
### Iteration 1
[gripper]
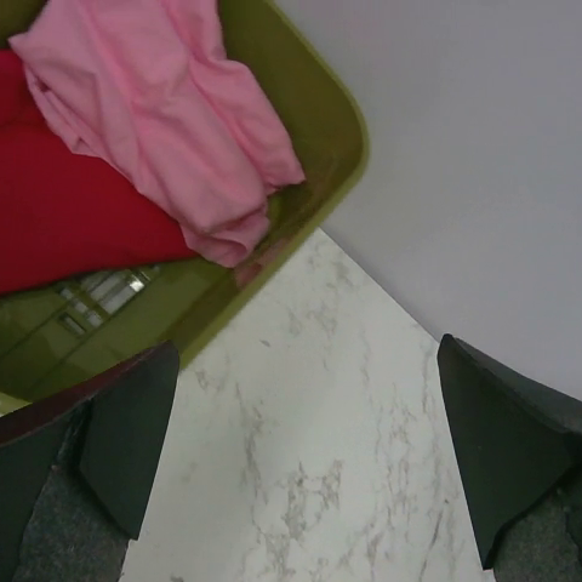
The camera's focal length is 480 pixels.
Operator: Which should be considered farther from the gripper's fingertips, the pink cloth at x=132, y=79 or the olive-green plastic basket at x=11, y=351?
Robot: pink cloth
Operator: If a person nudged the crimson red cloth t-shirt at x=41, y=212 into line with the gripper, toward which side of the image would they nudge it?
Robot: right

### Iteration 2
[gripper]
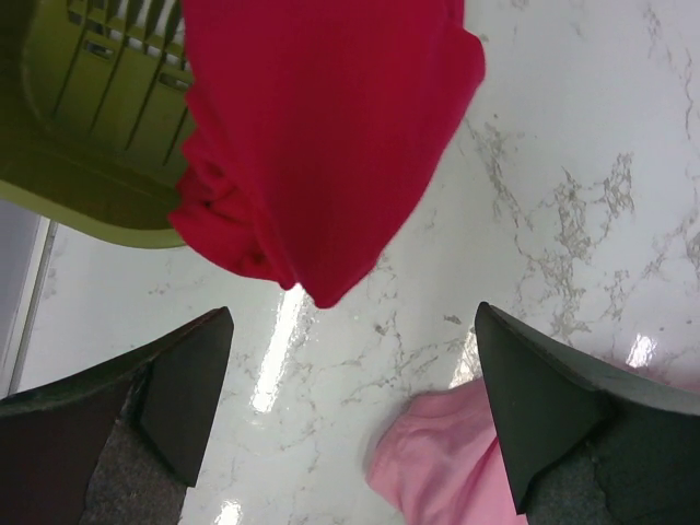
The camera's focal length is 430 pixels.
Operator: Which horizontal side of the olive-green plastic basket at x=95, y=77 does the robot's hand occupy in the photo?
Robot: right
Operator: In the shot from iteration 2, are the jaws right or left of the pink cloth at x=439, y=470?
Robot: left
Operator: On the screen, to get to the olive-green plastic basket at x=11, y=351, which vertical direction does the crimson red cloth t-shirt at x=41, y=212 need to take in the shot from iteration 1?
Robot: down
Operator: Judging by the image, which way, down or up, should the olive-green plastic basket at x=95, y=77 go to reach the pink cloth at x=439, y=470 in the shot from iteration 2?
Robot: down
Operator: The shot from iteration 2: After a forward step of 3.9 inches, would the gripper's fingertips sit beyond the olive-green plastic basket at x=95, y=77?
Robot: no
